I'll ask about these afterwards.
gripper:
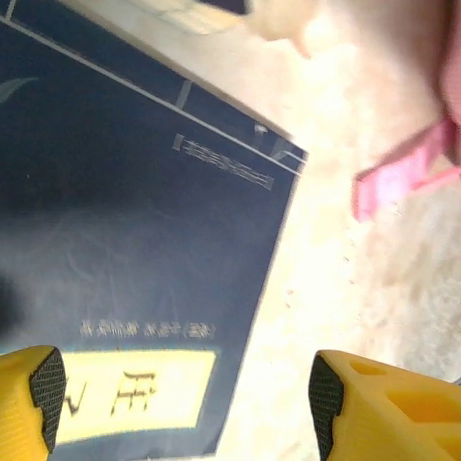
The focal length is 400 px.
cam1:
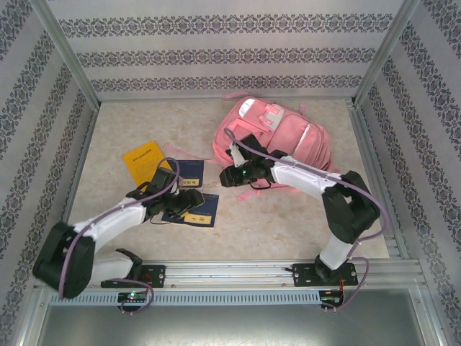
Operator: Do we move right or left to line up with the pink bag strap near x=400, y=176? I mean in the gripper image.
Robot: right
